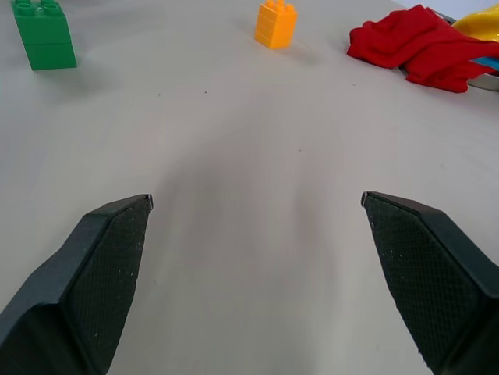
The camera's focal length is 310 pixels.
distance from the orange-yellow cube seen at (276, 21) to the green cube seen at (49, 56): 22.0 cm
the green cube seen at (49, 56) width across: 1.8 cm
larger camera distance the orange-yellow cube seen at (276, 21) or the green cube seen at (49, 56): the orange-yellow cube
